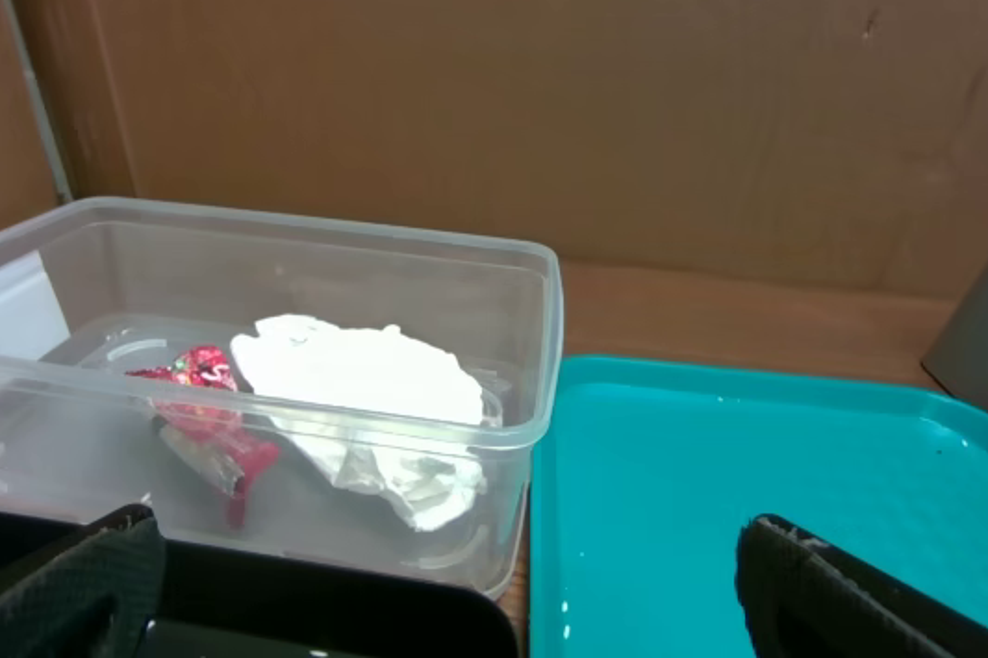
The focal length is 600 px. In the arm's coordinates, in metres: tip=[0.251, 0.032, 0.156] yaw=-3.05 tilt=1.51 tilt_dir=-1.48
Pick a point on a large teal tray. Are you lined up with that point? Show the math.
Large teal tray: pixel (684, 447)
Going straight down, the gripper lands: below the image
Error right in the image: about 0.150 m
Error up in the image: about 0.217 m
Image right, in the arm's axes = (cos(yaw), sin(yaw)) = (cos(-3.05), sin(-3.05)) = (-0.996, -0.091)
Image up, in the arm's axes = (-sin(yaw), cos(yaw)) = (0.091, -0.996)
Move = error right * image right + error up * image up = 0.150 * (-0.996, -0.091) + 0.217 * (0.091, -0.996) = (-0.130, -0.230) m
Goal = tip + move = (0.251, 0.032) + (-0.130, -0.230) = (0.121, -0.198) m
Distance to move = sqrt((-0.130)^2 + (-0.230)^2) = 0.264 m
Lined up (within 0.02 m)? 0.264 >= 0.02, so no
